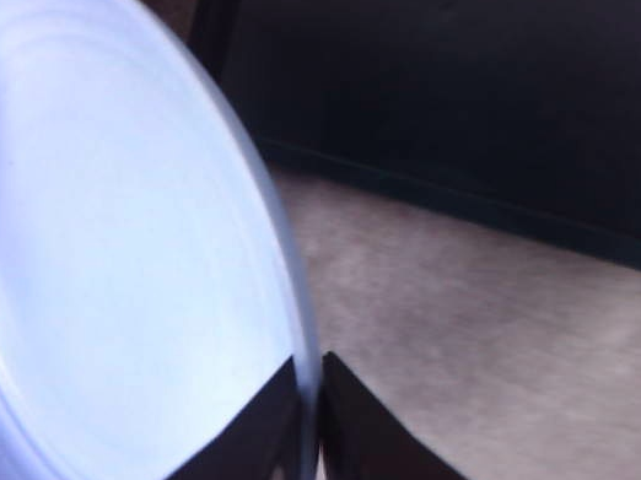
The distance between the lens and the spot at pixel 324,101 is 26.2 centimeters.
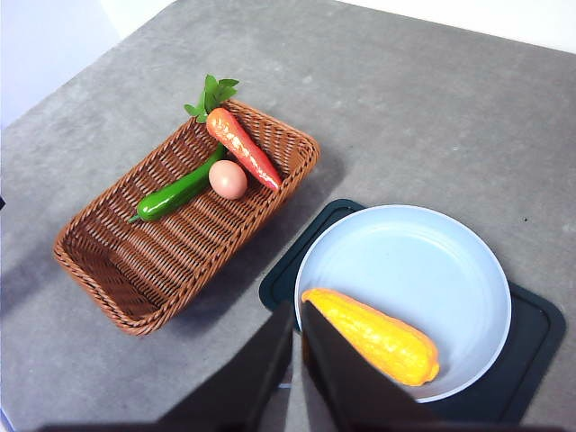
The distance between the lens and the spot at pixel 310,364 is 9.4 centimeters.
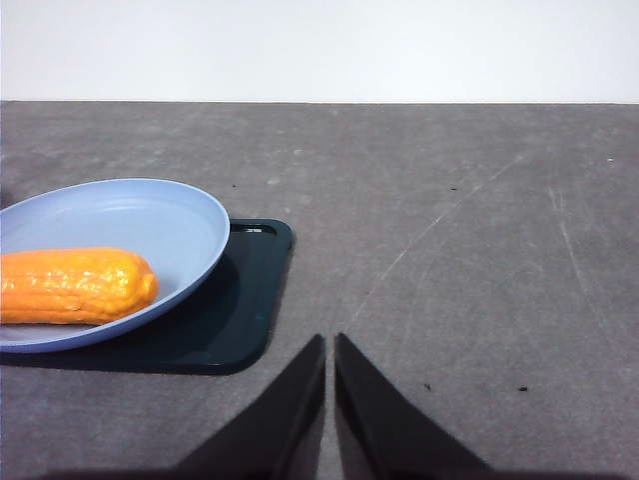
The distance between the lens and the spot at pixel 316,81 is 68.8 centimeters.
